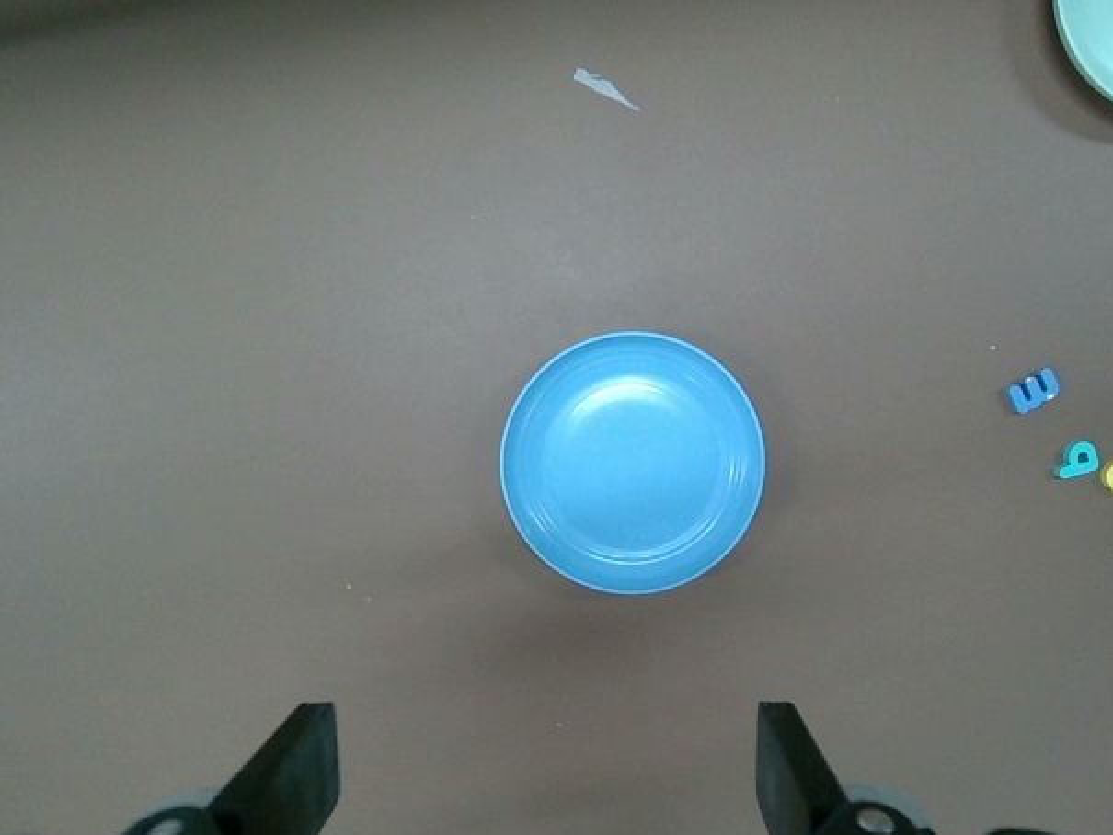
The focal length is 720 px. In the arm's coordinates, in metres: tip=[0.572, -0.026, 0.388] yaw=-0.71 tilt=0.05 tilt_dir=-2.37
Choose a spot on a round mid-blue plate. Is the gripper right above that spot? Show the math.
Round mid-blue plate: at (631, 464)
Spot straight below the gripper: (583, 462)
Error right in the picture ~ 0.037 m
Error up in the picture ~ -0.003 m
Picture right, in the arm's axes = (cos(yaw), sin(yaw)) = (cos(-0.71), sin(-0.71)) = (0.758, -0.652)
Picture up, in the arm's axes = (-sin(yaw), cos(yaw)) = (0.652, 0.758)
Move = error right * picture right + error up * picture up = 0.037 * (0.758, -0.652) + (-0.003) * (0.652, 0.758) = (0.026, -0.026) m
Target = tip + move = (0.572, -0.026) + (0.026, -0.026) = (0.598, -0.052) m
Distance to move = sqrt(0.026**2 + (-0.026)**2) = 0.037 m
Lined up (within 0.02 m)? 0.037 >= 0.02, so no
